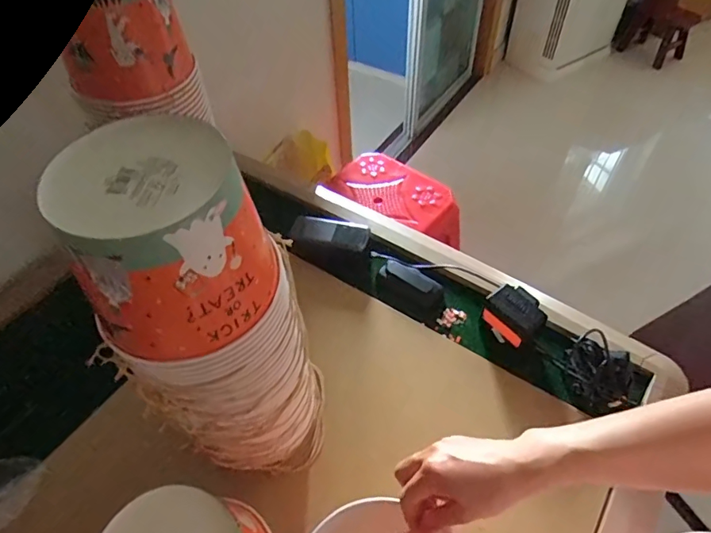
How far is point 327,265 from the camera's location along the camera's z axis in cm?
78.7

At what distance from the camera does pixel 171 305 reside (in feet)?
1.128

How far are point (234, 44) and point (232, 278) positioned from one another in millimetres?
1090

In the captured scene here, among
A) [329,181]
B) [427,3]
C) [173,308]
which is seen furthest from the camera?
[427,3]

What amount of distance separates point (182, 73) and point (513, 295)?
0.530 metres

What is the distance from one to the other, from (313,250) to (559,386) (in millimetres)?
412

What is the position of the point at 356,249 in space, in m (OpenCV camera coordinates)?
(0.002, -0.028, 0.781)

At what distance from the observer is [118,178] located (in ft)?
1.127

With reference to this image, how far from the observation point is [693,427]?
36.8 cm

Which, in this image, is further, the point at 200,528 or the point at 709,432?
the point at 200,528

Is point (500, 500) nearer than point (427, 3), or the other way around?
point (500, 500)

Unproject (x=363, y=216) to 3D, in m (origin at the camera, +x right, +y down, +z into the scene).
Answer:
(0.015, -0.090, 0.878)

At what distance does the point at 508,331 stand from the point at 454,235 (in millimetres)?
455

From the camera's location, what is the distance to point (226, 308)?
0.372m

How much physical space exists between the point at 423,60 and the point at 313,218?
5.506ft

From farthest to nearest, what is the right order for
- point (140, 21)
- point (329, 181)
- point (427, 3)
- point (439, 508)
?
point (427, 3), point (329, 181), point (140, 21), point (439, 508)

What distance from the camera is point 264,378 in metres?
0.461

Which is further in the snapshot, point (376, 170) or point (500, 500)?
point (376, 170)

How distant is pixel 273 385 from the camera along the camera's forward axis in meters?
0.485

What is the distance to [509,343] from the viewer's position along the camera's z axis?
0.677 m

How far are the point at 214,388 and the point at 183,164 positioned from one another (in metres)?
0.196

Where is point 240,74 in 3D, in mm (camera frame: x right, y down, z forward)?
(-313, -521, 1311)

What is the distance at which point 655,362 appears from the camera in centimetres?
66.9
